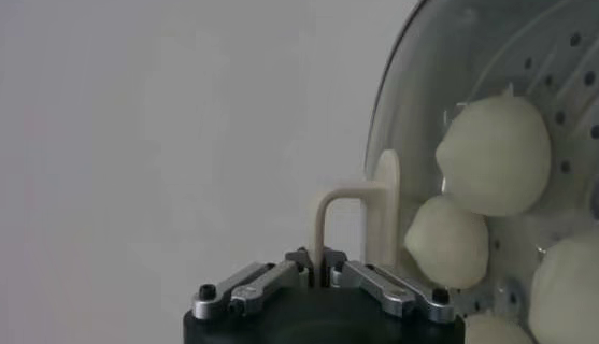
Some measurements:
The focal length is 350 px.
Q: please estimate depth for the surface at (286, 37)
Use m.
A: About 0.482 meters
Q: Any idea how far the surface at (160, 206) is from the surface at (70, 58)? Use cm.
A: About 24.0 centimeters
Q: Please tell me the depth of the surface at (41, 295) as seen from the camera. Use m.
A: About 0.534 meters
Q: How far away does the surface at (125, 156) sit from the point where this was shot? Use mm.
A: About 515 millimeters
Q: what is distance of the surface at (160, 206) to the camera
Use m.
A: About 0.523 meters
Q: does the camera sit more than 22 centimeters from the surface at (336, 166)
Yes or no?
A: Yes
